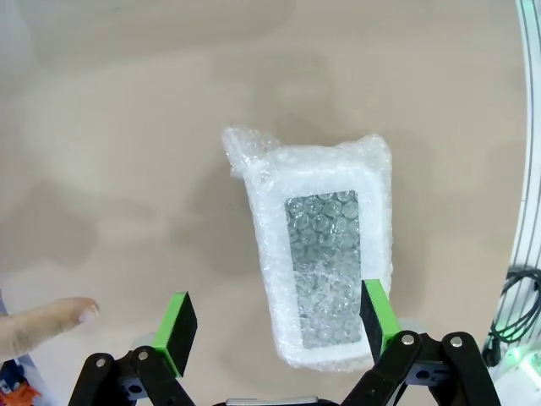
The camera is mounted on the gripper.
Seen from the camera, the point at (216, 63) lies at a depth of 0.198 m.
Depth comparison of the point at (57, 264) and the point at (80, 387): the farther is the point at (57, 264).
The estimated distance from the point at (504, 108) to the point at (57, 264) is 0.433 m.
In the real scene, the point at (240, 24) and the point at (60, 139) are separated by 0.177 m, point to point.
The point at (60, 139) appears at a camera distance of 0.216 m.
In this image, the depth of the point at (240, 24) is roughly 0.189 m.
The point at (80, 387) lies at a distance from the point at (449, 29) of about 0.299 m.
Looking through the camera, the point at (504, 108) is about 0.193 m away.
